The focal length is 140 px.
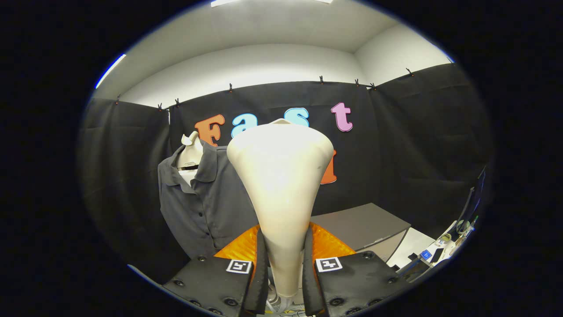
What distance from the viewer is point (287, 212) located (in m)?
0.11

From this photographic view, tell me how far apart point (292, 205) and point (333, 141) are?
1075 millimetres

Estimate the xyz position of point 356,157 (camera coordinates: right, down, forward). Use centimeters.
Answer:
(61.2, -3.4, 112.4)

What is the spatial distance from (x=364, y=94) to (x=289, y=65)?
891mm

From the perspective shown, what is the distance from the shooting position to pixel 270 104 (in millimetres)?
1011

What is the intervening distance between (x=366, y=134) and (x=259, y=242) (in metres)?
1.31

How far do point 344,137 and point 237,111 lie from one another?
2.940 feet

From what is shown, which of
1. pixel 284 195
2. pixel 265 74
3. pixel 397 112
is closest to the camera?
pixel 284 195

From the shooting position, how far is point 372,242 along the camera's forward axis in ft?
1.16

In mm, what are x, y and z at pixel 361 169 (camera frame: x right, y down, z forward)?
(684, 92, 1141)

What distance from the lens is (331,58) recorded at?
129.9 centimetres

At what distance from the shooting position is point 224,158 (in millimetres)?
413

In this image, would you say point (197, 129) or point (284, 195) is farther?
point (197, 129)

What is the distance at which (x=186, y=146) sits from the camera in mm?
430

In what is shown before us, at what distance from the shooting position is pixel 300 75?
4.077 feet

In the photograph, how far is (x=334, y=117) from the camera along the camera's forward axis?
1.07m

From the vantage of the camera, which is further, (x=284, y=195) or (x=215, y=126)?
(x=215, y=126)

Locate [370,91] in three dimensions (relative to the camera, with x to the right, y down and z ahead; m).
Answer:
(0.855, -0.800, 1.070)

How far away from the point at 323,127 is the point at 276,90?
0.51 m

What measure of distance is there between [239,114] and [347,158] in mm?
967

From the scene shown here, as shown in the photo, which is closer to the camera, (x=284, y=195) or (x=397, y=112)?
(x=284, y=195)

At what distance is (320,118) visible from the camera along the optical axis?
106.1cm

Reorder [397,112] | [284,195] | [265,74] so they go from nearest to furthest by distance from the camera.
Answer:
[284,195], [397,112], [265,74]
